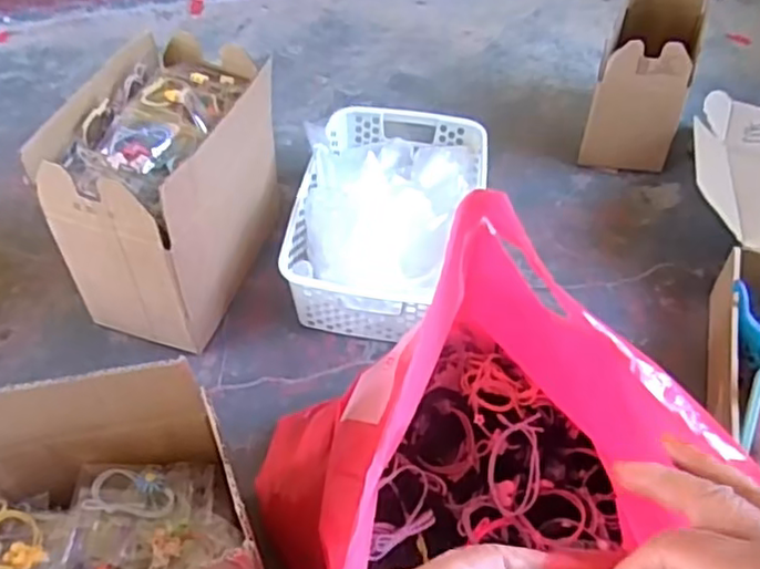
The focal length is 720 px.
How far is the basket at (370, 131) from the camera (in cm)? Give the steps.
Opposite edges: (405, 110), (361, 338)
True size ≈ 26.5 cm
Size in the image = √((405 - 361)² + (338 - 110)²) = 232 px
Distance from the camera = focal length · true size / size in the image = 720 · 26.5 / 232 = 82.2 cm
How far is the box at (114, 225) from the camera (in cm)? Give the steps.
Opposite edges: (149, 32), (149, 341)
True size ≈ 32.1 cm
Size in the image = 341 - 32 = 309 px
Distance from the camera = focal length · true size / size in the image = 720 · 32.1 / 309 = 74.8 cm
